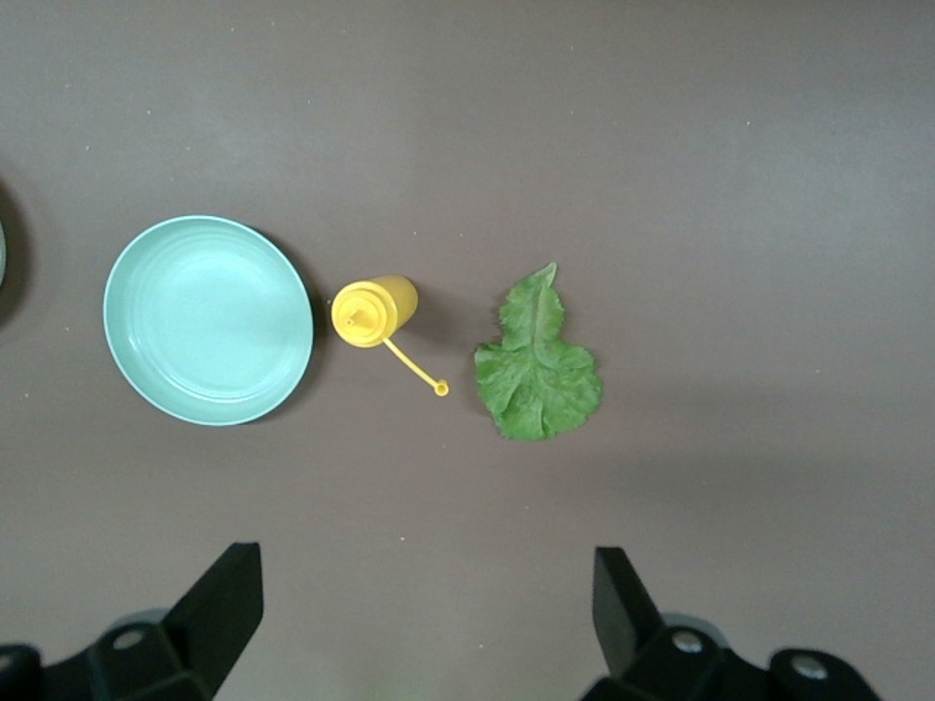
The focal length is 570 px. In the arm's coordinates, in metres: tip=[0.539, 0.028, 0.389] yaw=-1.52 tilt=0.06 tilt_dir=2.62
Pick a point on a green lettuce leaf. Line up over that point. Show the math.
Green lettuce leaf: pixel (541, 387)
Spot straight below the gripper: (468, 348)
Offset right in the picture ≈ 0.069 m
Offset up in the picture ≈ -0.037 m
Picture right, in the arm's axes = (cos(yaw), sin(yaw)) = (cos(-1.52), sin(-1.52)) = (0.051, -0.999)
Picture up, in the arm's axes = (-sin(yaw), cos(yaw)) = (0.999, 0.051)
Move = offset right * picture right + offset up * picture up = 0.069 * (0.051, -0.999) + (-0.037) * (0.999, 0.051) = (-0.033, -0.071) m
New position = tip + move = (0.539, 0.028) + (-0.033, -0.071) = (0.506, -0.043) m
Length of the move = sqrt((-0.033)^2 + (-0.071)^2) = 0.078 m
Lined up before the move (within 0.02 m)? 0.078 >= 0.02, so no
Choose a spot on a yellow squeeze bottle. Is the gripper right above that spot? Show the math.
Yellow squeeze bottle: pixel (371, 310)
Spot straight below the gripper: (468, 348)
Offset right in the picture ≈ -0.063 m
Offset up in the picture ≈ 0.051 m
Picture right, in the arm's axes = (cos(yaw), sin(yaw)) = (cos(-1.52), sin(-1.52)) = (0.051, -0.999)
Picture up, in the arm's axes = (-sin(yaw), cos(yaw)) = (0.999, 0.051)
Move = offset right * picture right + offset up * picture up = -0.063 * (0.051, -0.999) + 0.051 * (0.999, 0.051) = (0.048, 0.066) m
New position = tip + move = (0.539, 0.028) + (0.048, 0.066) = (0.587, 0.094) m
Length of the move = sqrt(0.048^2 + 0.066^2) = 0.082 m
Lined up (within 0.02 m)? 0.082 >= 0.02, so no
